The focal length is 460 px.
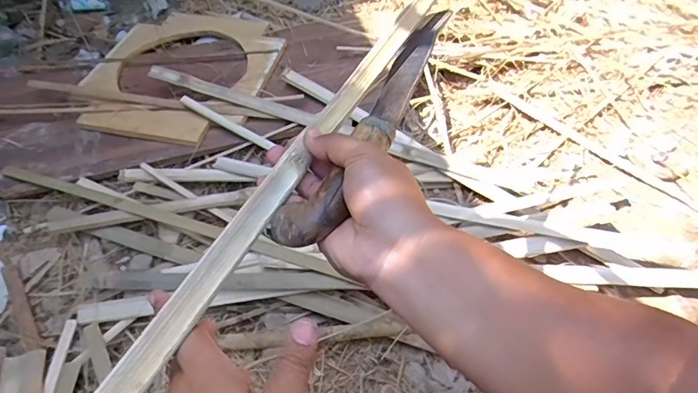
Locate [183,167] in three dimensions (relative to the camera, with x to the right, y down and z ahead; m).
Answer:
(-0.370, -0.064, 1.016)

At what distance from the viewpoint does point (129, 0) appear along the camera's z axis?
1.453 m

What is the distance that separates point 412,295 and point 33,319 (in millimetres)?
801

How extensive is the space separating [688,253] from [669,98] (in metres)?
0.499

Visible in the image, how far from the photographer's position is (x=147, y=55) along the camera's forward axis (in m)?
1.200

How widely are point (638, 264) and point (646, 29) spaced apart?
86.4cm

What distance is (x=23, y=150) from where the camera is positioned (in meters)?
1.017

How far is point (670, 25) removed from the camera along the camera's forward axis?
4.590 feet

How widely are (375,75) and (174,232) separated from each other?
2.110ft

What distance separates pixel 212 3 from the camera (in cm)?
140.3

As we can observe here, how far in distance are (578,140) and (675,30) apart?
2.040 ft

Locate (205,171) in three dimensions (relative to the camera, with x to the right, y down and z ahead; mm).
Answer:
(-316, -56, 1001)

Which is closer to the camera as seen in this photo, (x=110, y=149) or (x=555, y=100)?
(x=110, y=149)

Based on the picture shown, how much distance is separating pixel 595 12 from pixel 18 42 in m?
1.721

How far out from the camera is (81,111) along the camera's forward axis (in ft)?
3.523

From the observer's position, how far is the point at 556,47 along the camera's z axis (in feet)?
4.219

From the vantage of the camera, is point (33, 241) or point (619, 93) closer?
point (33, 241)

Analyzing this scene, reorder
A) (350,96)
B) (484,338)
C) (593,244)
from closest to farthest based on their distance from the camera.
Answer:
1. (484,338)
2. (350,96)
3. (593,244)

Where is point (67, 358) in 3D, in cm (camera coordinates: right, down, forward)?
(-45.8, 26.4, 73.8)

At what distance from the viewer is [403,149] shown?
1.005 m

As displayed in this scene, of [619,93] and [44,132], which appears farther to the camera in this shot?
[619,93]

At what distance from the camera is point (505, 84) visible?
1229 mm

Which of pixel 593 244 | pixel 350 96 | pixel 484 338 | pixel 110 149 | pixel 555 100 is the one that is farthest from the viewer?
pixel 555 100
